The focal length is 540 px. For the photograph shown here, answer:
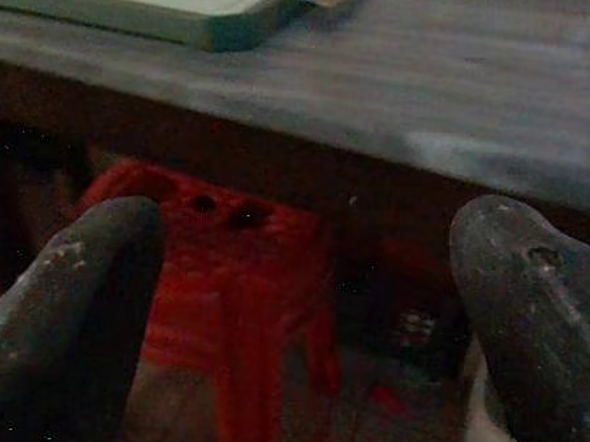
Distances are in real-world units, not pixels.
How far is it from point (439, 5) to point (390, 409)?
68.0 cm

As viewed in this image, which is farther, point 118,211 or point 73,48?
point 73,48

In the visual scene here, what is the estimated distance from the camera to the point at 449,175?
272mm

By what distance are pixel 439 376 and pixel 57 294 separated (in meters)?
0.973

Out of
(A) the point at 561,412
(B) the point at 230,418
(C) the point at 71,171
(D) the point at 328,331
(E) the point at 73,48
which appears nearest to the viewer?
(A) the point at 561,412

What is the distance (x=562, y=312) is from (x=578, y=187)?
20.7 cm

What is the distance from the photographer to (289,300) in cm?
56.0

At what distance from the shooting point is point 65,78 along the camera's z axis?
1.150 ft

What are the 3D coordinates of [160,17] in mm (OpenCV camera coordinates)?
(-85, -129, 334)

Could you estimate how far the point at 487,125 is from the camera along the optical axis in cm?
28.0

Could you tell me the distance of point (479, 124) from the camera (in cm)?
28.1

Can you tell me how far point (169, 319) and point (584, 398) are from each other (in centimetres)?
49.0

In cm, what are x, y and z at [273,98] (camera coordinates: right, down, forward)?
(-1.2, -6.6, 29.0)

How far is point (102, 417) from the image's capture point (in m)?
0.070

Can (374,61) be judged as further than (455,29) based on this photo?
No

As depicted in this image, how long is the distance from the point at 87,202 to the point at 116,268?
573mm

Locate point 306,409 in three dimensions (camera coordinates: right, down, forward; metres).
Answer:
(0.018, 0.302, 0.884)

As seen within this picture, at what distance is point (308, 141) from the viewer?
294 millimetres

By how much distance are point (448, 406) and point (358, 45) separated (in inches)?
29.08

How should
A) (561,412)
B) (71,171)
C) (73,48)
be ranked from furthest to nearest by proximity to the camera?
(71,171)
(73,48)
(561,412)

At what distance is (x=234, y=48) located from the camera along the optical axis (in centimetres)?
33.9

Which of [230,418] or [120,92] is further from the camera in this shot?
[230,418]

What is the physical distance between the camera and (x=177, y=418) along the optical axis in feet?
2.898
